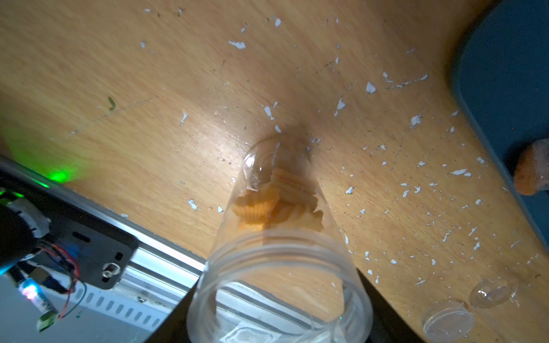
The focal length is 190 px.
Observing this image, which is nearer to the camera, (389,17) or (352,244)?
(389,17)

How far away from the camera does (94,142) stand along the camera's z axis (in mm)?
154

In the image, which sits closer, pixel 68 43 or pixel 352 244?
pixel 68 43

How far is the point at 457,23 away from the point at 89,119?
280 mm

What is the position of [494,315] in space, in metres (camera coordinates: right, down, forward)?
(0.311, 0.196, 0.275)

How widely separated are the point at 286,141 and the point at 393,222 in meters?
0.141

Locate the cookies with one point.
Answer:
(276, 202)

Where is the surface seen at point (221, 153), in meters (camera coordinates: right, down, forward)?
(-0.048, -0.013, 0.164)

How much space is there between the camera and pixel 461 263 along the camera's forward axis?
0.757 feet

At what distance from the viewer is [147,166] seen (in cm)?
16.5

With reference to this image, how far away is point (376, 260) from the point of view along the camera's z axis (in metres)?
0.222

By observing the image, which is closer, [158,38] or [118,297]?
[158,38]

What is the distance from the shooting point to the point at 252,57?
0.138 meters

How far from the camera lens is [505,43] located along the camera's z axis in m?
0.140

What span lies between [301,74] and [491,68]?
0.477 ft

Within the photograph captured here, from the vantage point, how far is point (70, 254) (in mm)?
180

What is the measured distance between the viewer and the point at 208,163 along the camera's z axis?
16.6 centimetres

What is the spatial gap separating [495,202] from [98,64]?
14.60 inches
